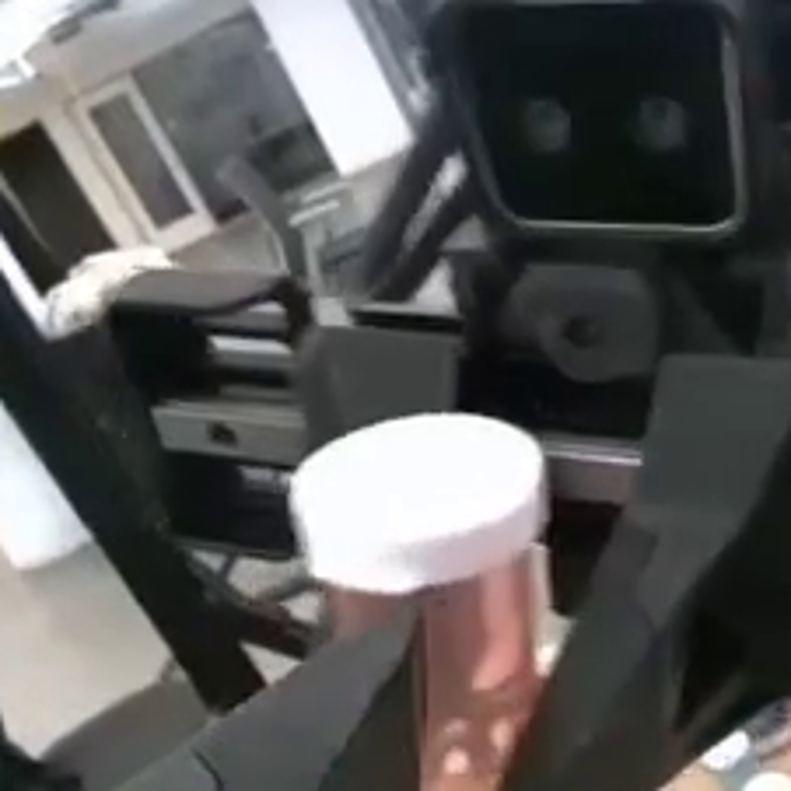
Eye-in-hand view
Question: teleop here, will the white cap near (418, 498) fit between the pads at 1 centimeter open?
1. Yes 2. No
Answer: 2

